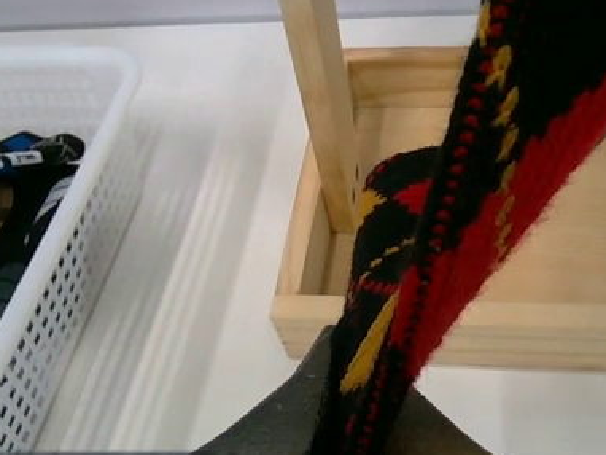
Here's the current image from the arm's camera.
The distance between the camera and the white basket at (97, 233) comes out to forty-one centimetres.
The counter at (209, 43) sits sixty-one centimetres from the camera.
Relative to the camera, the spot at pixel (24, 54) sits at a depth of forty-five centimetres.
Along the camera's viewing axis, the spot at pixel (602, 155) is forty-three centimetres out.
The distance from the camera to the spot at pixel (605, 408) is thirty-two centimetres.
As the crow flies, the spot at pixel (598, 177) to the white basket at (97, 233) is thirty-four centimetres.
